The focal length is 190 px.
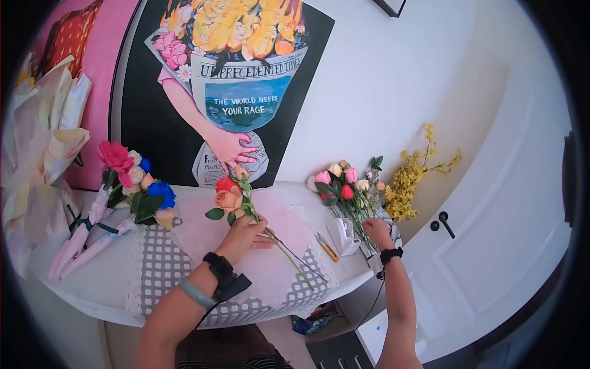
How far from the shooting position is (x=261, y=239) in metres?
0.387

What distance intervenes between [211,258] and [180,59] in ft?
1.321

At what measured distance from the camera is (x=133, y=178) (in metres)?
0.273

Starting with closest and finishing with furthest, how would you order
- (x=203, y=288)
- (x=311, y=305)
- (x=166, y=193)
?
1. (x=203, y=288)
2. (x=166, y=193)
3. (x=311, y=305)

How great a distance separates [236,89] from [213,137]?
5.18 inches

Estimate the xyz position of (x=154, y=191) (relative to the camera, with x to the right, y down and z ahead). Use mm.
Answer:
(-258, 23, 299)

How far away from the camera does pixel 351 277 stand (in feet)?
1.455

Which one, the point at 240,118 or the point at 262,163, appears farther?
the point at 262,163

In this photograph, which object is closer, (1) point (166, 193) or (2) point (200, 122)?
(1) point (166, 193)

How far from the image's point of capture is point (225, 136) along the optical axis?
44.4cm

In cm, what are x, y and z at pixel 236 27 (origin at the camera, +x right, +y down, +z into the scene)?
(-11.2, -32.8, 29.9)

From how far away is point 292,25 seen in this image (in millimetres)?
334

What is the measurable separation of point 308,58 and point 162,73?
35.0 cm

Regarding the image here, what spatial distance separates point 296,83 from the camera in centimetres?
43.2

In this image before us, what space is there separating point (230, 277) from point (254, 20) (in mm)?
517

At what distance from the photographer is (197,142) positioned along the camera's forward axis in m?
0.422

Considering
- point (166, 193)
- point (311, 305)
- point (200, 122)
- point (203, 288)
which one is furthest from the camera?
point (311, 305)

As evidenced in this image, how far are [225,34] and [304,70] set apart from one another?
0.706ft

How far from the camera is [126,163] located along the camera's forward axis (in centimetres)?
24.3

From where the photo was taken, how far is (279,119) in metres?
0.476

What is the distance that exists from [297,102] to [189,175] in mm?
348

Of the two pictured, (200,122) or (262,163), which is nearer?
(200,122)

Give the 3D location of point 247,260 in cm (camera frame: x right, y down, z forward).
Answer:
(-8.3, 16.5, 35.4)
